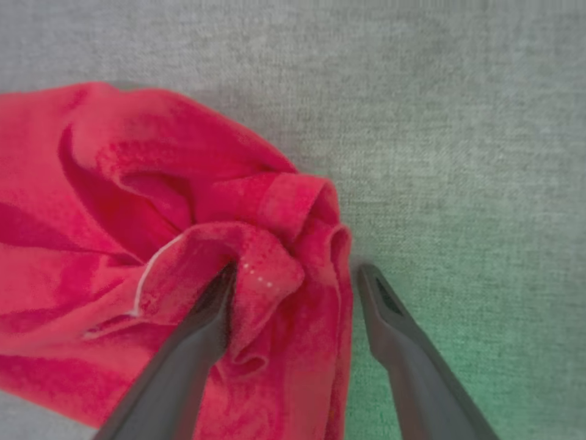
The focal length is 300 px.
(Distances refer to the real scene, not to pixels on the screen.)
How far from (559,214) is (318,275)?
0.232 feet

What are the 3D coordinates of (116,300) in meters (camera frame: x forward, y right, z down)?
(0.090, -0.053, 0.024)

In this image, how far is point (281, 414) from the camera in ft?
0.309

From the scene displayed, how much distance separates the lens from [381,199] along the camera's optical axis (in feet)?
0.298

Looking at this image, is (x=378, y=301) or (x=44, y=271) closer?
(x=378, y=301)

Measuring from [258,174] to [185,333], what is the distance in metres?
0.046

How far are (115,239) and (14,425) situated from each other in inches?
4.71

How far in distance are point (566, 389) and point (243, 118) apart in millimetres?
128

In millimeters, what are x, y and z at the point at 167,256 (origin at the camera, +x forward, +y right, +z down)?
(83, -35, 10)

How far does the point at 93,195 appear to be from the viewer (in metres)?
0.093

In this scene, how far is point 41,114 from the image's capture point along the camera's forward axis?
3.84 inches

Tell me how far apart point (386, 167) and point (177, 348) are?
74mm

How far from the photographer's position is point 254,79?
3.76 inches

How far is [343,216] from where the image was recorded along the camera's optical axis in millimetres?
92

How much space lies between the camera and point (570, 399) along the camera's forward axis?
8.4cm

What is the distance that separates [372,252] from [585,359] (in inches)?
2.72

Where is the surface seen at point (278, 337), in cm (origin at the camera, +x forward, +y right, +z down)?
(9.2, -0.4, 3.6)

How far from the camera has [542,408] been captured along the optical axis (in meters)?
0.086

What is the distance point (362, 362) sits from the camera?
0.315 ft
